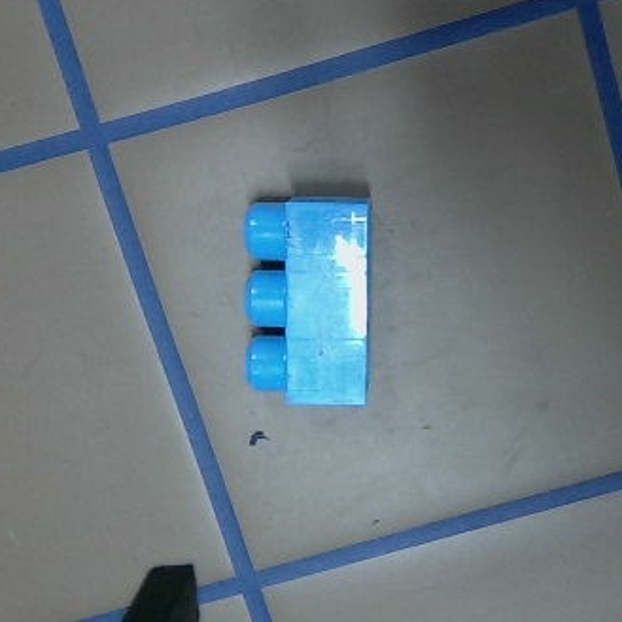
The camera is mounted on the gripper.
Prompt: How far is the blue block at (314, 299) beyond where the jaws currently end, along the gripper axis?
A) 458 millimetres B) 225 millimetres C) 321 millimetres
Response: B)

